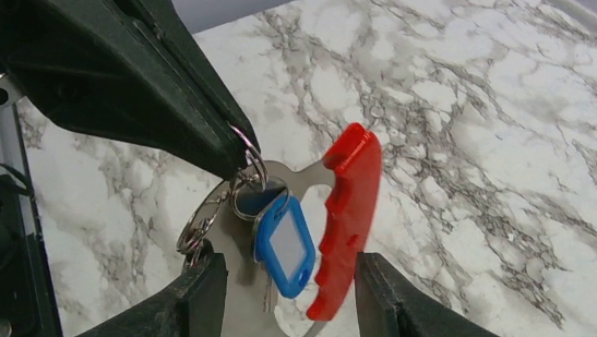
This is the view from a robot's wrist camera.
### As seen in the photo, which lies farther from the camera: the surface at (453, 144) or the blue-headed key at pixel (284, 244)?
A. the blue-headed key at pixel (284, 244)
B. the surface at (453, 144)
B. the surface at (453, 144)

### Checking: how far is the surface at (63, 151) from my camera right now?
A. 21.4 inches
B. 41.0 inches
A. 21.4 inches

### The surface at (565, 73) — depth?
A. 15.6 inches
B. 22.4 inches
B. 22.4 inches

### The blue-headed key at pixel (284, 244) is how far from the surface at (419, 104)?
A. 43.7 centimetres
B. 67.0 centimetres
A. 43.7 centimetres

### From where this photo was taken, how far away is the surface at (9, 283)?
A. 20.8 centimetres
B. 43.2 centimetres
B. 43.2 centimetres

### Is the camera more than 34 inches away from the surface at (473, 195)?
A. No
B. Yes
A. No

